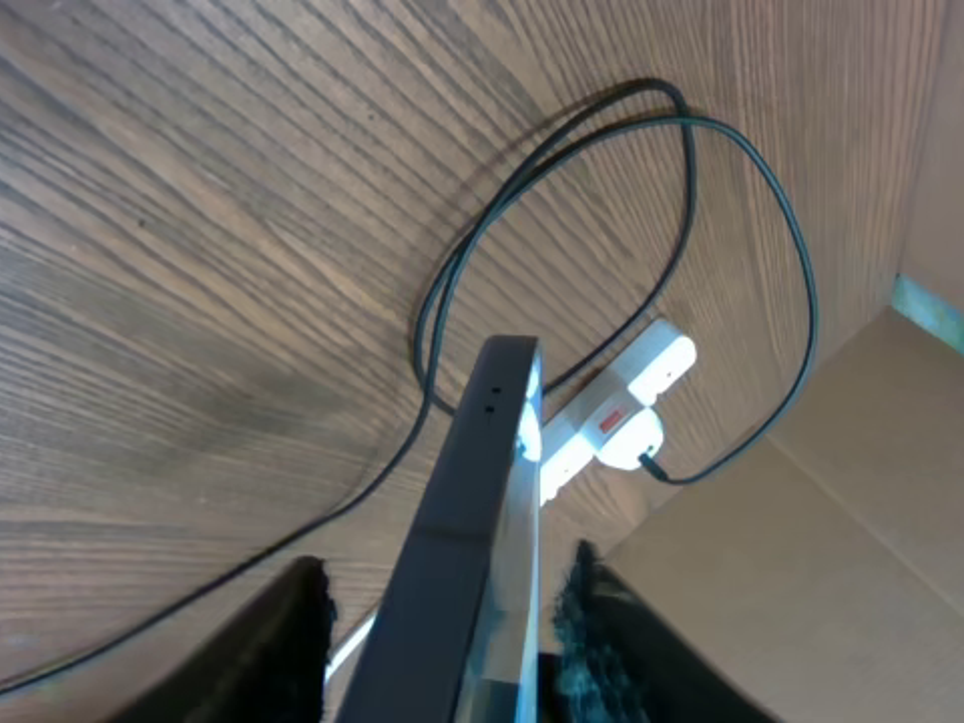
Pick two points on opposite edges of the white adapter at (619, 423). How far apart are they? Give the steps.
Actual size ~ 6.7 cm
Edges: (585, 389), (650, 454)
Apparent size = sqrt((650 - 585)**2 + (454 - 389)**2) = 92 px
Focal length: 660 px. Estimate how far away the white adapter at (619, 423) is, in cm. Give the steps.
Depth = focal length * actual size / apparent size = 660 * 6.7 / 92 = 48.1 cm
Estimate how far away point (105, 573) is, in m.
0.34
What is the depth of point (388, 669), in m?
0.08
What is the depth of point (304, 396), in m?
0.33
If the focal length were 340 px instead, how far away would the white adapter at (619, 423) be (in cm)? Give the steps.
Depth = focal length * actual size / apparent size = 340 * 6.7 / 92 = 24.8 cm
